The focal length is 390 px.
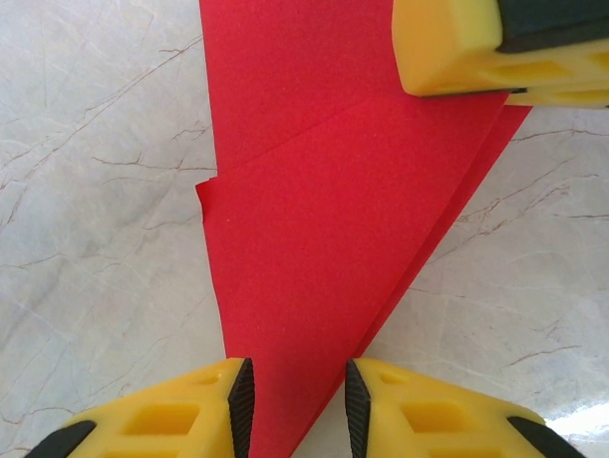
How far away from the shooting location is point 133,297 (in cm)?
12.0

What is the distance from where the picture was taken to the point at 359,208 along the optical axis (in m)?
0.11

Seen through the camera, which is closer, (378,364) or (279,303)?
(378,364)

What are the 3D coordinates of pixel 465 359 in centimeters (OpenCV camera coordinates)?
(4.4, 3.5, 10.6)

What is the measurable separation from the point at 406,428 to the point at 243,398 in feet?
0.12

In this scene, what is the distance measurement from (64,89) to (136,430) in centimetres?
12.0

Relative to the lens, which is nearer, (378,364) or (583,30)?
(583,30)

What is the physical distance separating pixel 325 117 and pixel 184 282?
65mm

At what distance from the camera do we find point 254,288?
0.370 feet

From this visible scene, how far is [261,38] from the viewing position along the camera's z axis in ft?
0.40

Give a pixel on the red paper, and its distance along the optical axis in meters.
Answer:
(321,239), 0.110 meters

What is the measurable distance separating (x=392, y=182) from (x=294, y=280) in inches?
1.51

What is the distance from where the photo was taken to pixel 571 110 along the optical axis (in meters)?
0.11

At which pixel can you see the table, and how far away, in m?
(72, 239), 0.125 m

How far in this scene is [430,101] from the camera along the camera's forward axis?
0.351ft

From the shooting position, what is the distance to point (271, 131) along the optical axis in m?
0.12

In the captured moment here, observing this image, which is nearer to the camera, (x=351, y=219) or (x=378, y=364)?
(x=378, y=364)

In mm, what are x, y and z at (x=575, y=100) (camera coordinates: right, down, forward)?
(53, -25, 78)

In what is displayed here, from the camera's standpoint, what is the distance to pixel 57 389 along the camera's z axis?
11.9cm
